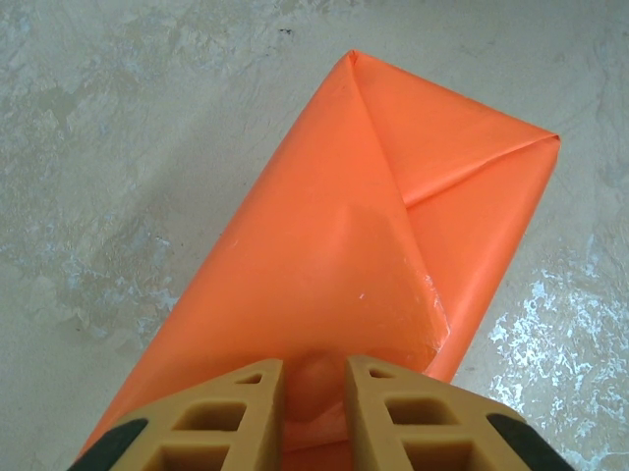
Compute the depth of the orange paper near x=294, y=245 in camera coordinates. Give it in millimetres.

95 mm

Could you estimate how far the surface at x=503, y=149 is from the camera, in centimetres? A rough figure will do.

10 cm

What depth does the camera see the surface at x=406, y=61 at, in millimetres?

283 mm

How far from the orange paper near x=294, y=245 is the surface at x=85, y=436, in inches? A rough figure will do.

9 in

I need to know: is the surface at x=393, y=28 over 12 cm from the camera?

yes

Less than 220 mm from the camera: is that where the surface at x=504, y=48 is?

no

